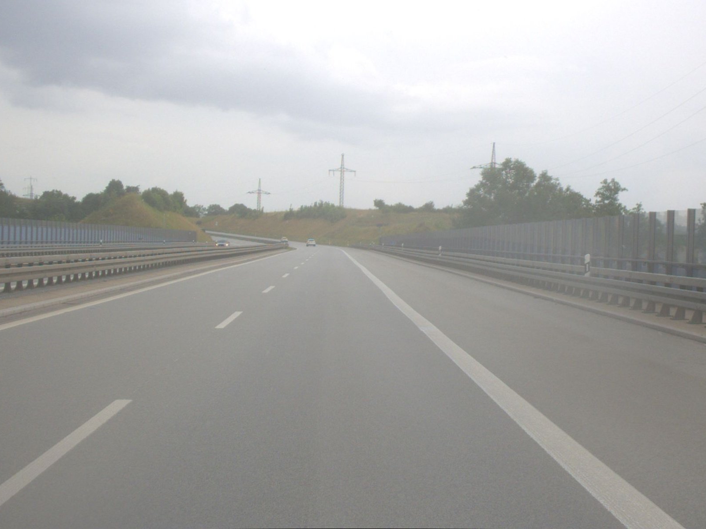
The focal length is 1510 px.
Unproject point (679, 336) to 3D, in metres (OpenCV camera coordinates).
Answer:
(5.31, 1.16, 24.59)

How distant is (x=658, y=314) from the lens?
29887mm

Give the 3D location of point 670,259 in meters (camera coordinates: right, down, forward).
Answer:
(7.57, -0.11, 36.13)

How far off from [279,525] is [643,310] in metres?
24.6

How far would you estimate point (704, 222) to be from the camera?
32578 mm

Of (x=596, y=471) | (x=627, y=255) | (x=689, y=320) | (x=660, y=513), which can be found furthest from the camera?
(x=627, y=255)

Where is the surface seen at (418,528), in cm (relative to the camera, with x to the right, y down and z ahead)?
(35, 141, 814)

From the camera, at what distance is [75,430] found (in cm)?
1199

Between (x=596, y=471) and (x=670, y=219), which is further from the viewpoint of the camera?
(x=670, y=219)

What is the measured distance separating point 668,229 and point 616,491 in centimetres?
2801

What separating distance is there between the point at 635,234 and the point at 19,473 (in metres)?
32.4

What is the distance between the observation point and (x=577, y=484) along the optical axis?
9.55 meters

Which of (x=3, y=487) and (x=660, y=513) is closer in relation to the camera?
(x=660, y=513)

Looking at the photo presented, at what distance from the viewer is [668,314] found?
29764 millimetres

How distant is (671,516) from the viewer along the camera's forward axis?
8.51 m

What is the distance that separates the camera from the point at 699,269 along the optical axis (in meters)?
32.7

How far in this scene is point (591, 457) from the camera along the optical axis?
35.4 feet

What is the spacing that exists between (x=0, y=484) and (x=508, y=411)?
5696 mm

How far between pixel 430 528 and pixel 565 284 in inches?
1449

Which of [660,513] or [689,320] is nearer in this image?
[660,513]

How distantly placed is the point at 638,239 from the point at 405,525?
33.3 metres

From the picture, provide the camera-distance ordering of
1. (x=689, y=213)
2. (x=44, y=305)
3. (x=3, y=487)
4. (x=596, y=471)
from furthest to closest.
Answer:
1. (x=689, y=213)
2. (x=44, y=305)
3. (x=596, y=471)
4. (x=3, y=487)

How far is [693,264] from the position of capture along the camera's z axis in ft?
110
